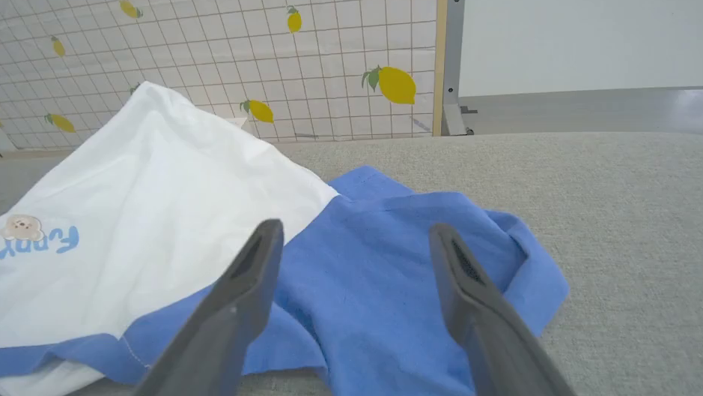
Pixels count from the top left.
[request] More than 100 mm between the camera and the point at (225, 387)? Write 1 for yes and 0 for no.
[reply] 0
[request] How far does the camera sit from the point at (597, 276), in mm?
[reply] 225 mm
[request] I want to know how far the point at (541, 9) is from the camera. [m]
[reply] 0.859 m
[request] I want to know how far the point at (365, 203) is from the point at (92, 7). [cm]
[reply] 89.8 cm
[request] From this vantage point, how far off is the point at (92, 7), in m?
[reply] 0.782 m
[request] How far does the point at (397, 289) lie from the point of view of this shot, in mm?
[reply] 216 mm
